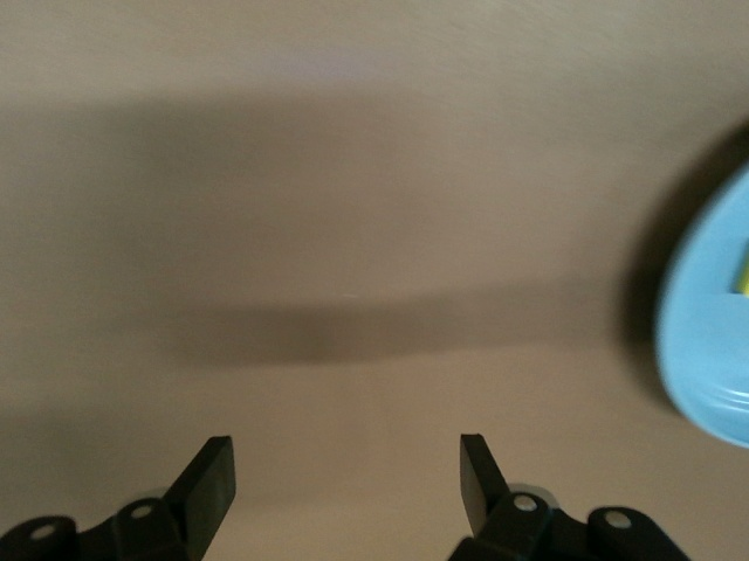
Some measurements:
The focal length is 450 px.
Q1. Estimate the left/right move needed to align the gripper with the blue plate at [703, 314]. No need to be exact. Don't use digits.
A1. One hundred eighty-one millimetres to the right

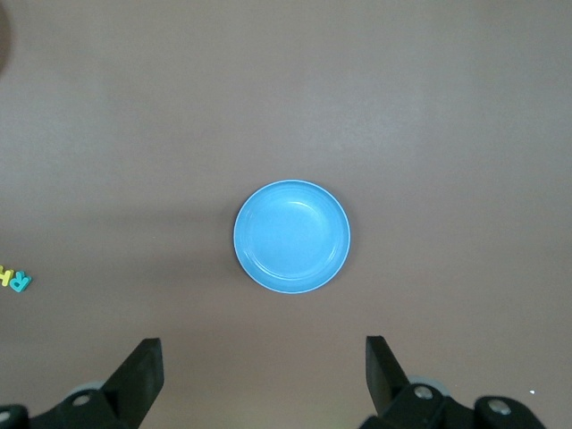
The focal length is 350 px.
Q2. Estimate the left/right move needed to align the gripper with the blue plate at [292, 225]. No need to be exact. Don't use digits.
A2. Twenty-three millimetres to the right

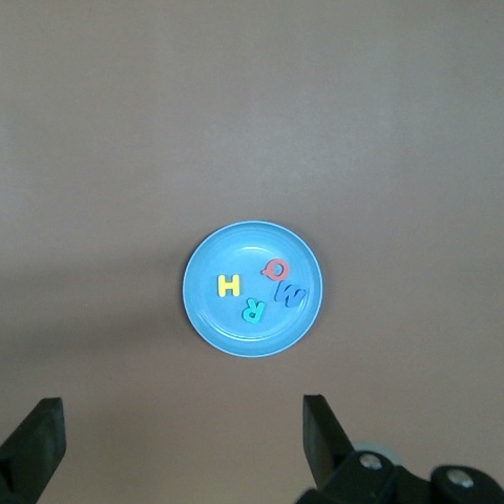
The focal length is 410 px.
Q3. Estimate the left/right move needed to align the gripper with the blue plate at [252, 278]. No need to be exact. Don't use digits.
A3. Seventy-four millimetres to the right

